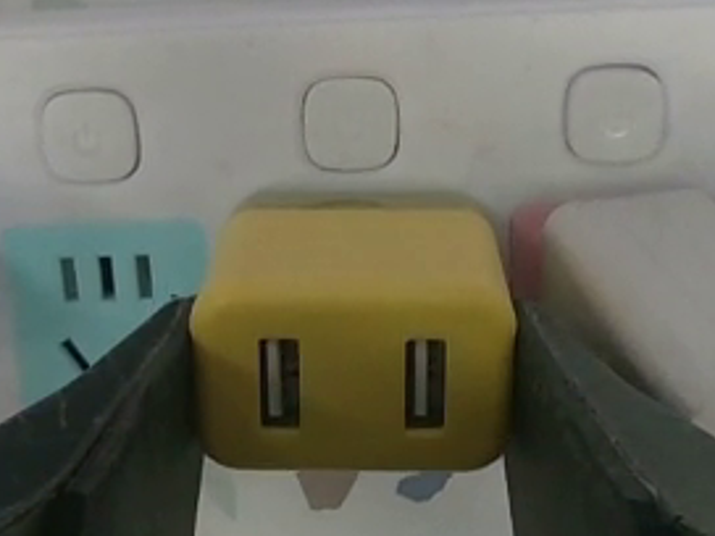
How far does the white power strip at (343, 82) lie from the point of view of this shot? Use m. Round it. If something is missing from the image, reply none.
0.16 m
How far does the yellow plug at (348, 266) lie from the point of view of this shot? Use m. Round it. If something is missing from the image, reply none.
0.13 m
